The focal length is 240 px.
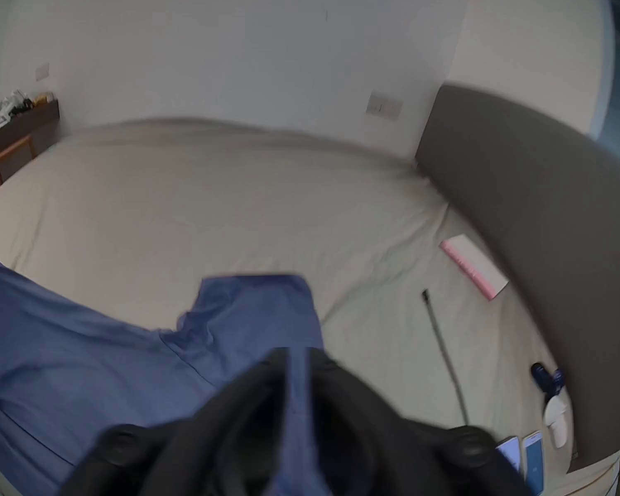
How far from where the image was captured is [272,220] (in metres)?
0.498

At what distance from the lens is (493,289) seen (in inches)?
18.92

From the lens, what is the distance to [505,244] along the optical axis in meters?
0.568

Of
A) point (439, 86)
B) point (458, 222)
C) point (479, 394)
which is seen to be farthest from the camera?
point (439, 86)

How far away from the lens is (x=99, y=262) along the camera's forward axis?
310 mm

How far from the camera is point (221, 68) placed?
84.1cm

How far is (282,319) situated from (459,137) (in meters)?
0.995

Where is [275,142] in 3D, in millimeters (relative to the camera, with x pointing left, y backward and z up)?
(139, -899, 435)

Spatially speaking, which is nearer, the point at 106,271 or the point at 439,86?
the point at 106,271

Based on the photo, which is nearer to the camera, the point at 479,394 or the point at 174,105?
the point at 479,394

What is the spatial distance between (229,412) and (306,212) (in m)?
0.511

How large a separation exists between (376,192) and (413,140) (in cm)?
67.4

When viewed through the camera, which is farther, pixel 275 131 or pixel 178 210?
pixel 275 131

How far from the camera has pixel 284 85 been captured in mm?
934

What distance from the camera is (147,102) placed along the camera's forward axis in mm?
879

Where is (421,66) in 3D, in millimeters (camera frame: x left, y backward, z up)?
(-563, -853, 900)

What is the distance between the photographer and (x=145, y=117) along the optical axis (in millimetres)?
932

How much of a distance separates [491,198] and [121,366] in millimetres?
1009

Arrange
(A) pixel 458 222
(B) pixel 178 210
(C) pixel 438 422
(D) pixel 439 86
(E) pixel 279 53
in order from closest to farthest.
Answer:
(C) pixel 438 422 → (B) pixel 178 210 → (A) pixel 458 222 → (E) pixel 279 53 → (D) pixel 439 86

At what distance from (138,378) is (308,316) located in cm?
25.0

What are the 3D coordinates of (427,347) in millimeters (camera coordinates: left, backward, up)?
(-196, -337, -164)

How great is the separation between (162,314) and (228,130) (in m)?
0.916

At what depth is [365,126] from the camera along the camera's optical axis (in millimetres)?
1083
